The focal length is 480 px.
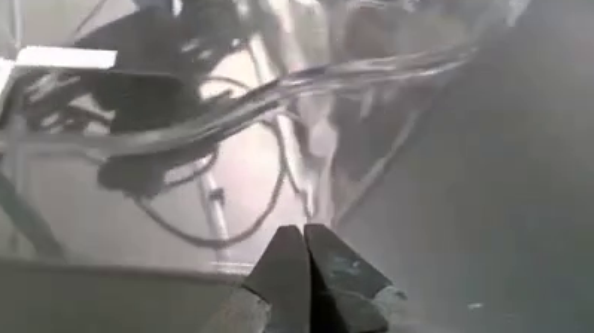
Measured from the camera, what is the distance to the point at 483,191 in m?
0.189

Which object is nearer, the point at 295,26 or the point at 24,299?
the point at 24,299

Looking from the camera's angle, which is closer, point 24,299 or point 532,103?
point 24,299

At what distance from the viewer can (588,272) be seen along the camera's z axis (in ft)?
0.573

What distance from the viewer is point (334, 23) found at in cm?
23.4

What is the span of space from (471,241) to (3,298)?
15.8 cm

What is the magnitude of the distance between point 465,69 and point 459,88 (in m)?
0.013

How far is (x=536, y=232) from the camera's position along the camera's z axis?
0.181 m

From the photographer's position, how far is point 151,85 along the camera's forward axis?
0.653 ft

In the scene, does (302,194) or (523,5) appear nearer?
(302,194)

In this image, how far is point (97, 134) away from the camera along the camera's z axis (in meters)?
0.182

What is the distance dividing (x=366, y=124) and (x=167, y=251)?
0.095 meters

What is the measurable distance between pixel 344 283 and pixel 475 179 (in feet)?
0.429

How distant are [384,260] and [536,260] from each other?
0.175 ft

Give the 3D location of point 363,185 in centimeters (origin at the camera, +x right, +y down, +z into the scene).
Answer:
(2.5, 0.7, 18.4)

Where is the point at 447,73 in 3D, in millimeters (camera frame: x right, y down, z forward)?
(66, -41, 223)

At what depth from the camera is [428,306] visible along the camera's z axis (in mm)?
160

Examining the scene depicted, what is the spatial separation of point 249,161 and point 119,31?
9.2 cm

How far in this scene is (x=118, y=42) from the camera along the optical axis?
0.691 feet

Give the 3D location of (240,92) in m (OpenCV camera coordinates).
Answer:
(-0.024, -0.031, 0.202)

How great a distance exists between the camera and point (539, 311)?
6.45 inches
